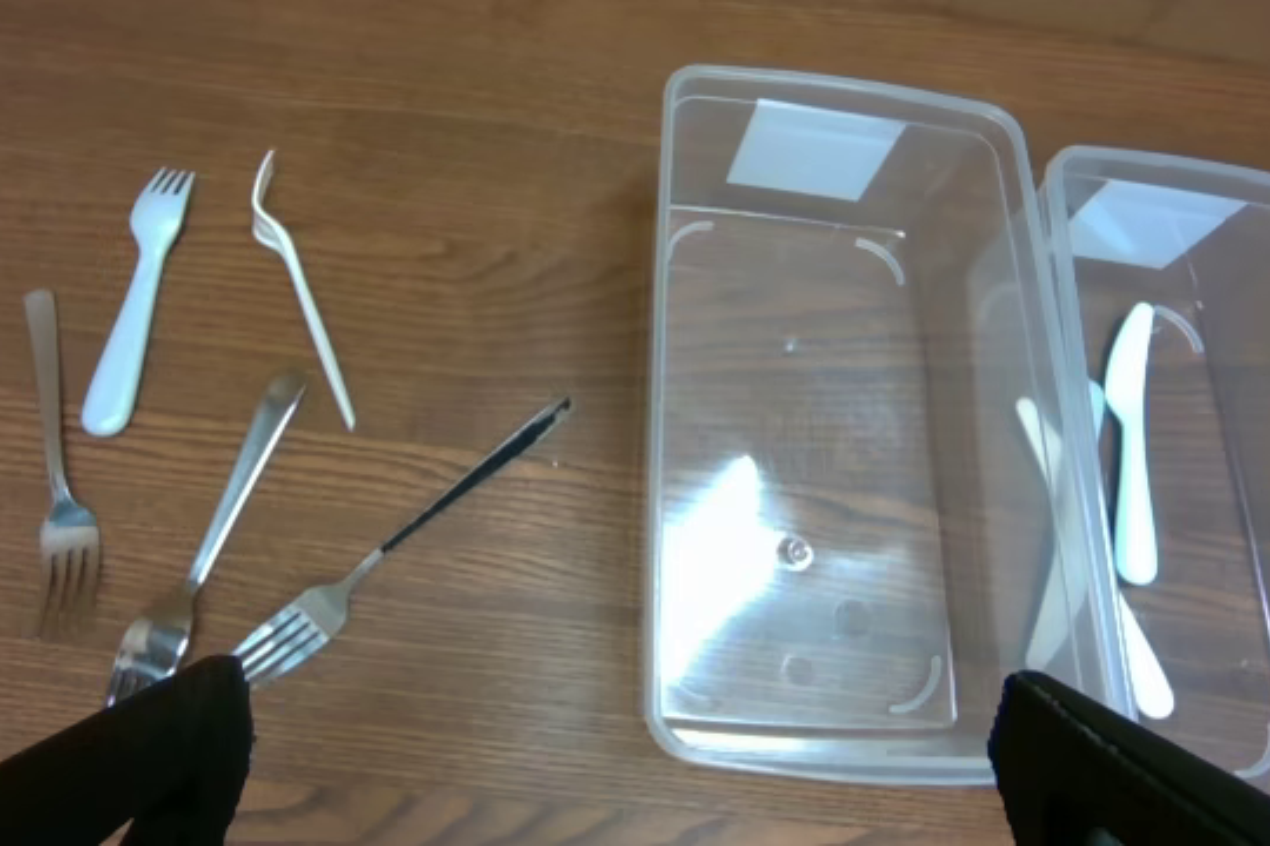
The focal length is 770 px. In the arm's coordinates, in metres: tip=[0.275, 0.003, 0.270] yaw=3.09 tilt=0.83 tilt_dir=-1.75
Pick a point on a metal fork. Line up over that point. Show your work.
Metal fork: at (306, 623)
Spot straight below the gripper: (538, 709)
Offset right in the picture ≈ -0.108 m
Offset up in the picture ≈ 0.035 m
Picture right, in the arm's axes = (cos(yaw), sin(yaw)) = (cos(3.09), sin(3.09)) = (-0.999, 0.052)
Picture up, in the arm's axes = (-sin(yaw), cos(yaw)) = (-0.052, -0.999)
Move = offset right * picture right + offset up * picture up = -0.108 * (-0.999, 0.052) + 0.035 * (-0.052, -0.999) = (0.106, -0.041) m
Goal = tip + move = (0.275, 0.003) + (0.106, -0.041) = (0.381, -0.038) m
Distance to move = sqrt(0.106^2 + (-0.041)^2) = 0.114 m
Lined up before the move (within 0.02 m)? 0.114 >= 0.02, so no
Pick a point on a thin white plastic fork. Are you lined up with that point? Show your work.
Thin white plastic fork: at (271, 233)
Spot straight below the gripper: (538, 709)
Offset right in the picture ≈ -0.158 m
Offset up in the picture ≈ 0.241 m
Picture right, in the arm's axes = (cos(yaw), sin(yaw)) = (cos(3.09), sin(3.09)) = (-0.999, 0.052)
Picture up, in the arm's axes = (-sin(yaw), cos(yaw)) = (-0.052, -0.999)
Move = offset right * picture right + offset up * picture up = -0.158 * (-0.999, 0.052) + 0.241 * (-0.052, -0.999) = (0.145, -0.249) m
Goal = tip + move = (0.275, 0.003) + (0.145, -0.249) = (0.420, -0.246) m
Distance to move = sqrt(0.145^2 + (-0.249)^2) = 0.288 m
Lined up (within 0.02 m)? 0.288 >= 0.02, so no
